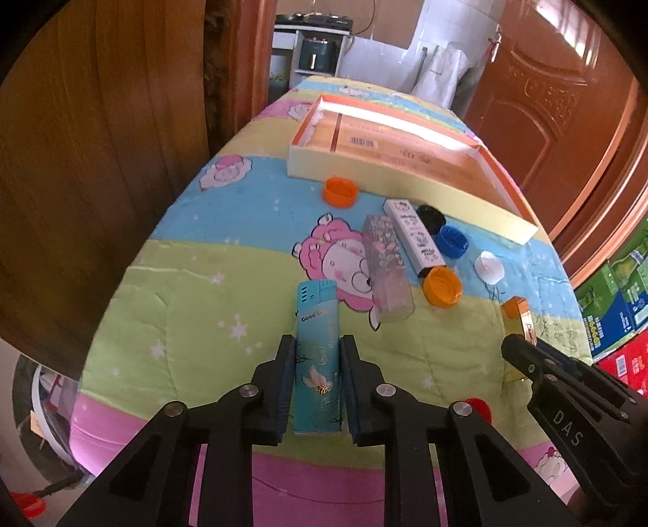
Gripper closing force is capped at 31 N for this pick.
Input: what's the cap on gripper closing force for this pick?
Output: The closing force is capped at 31 N.
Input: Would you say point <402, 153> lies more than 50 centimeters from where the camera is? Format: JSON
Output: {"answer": false}
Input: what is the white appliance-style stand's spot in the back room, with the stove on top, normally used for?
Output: Cooking food
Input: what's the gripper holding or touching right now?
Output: A slim teal-blue box is between the gripper's black jaws.
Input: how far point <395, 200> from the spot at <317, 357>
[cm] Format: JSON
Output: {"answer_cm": 16.1}
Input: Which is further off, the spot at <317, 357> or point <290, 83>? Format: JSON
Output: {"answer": "point <290, 83>"}
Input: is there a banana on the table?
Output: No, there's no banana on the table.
